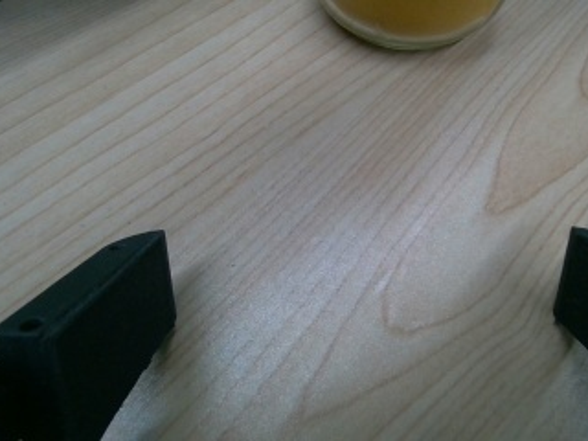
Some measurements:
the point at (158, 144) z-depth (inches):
5.9
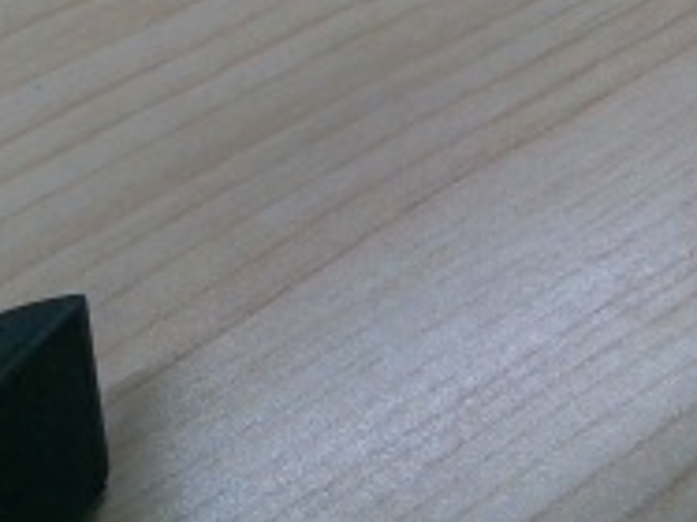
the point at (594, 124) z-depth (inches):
6.0
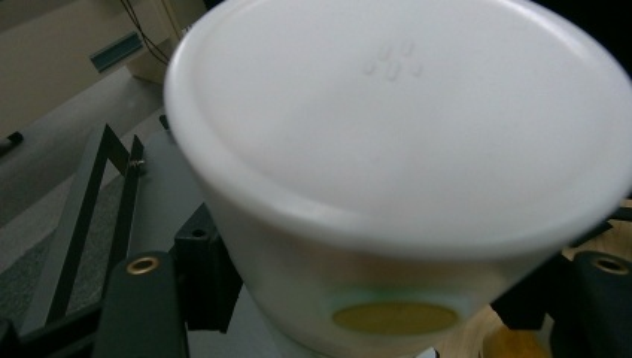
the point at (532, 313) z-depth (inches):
3.0
